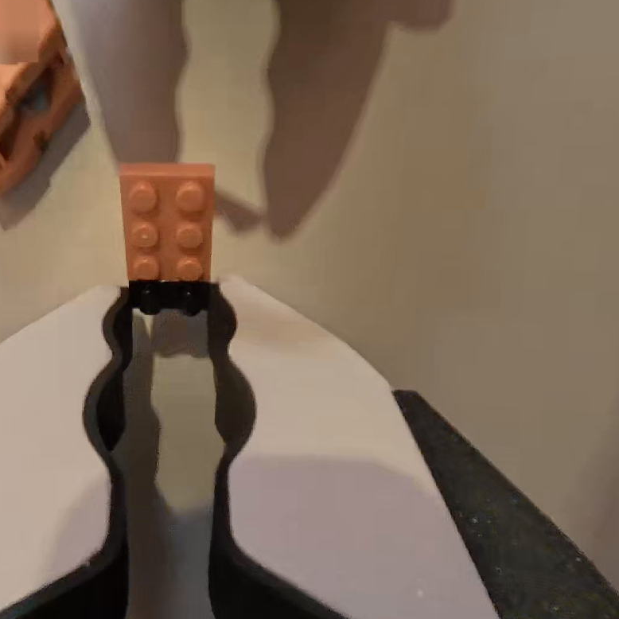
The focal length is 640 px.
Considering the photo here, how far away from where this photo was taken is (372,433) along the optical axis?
9.1 cm

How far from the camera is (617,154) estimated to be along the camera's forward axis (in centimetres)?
18.1

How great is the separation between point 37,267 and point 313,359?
86mm

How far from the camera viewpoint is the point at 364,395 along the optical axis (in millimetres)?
98

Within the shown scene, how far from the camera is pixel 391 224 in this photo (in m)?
0.17

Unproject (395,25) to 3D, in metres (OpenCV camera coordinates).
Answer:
(0.020, -0.072, 0.175)

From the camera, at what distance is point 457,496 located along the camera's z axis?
0.08 meters

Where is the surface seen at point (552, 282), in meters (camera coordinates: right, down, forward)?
(0.057, -0.006, 0.175)

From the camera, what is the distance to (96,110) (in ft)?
0.52

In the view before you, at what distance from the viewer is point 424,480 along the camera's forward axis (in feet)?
0.28

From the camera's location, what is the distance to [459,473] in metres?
0.09

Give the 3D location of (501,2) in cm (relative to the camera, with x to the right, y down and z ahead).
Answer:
(4.6, -7.8, 18.1)

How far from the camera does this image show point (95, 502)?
0.07 meters
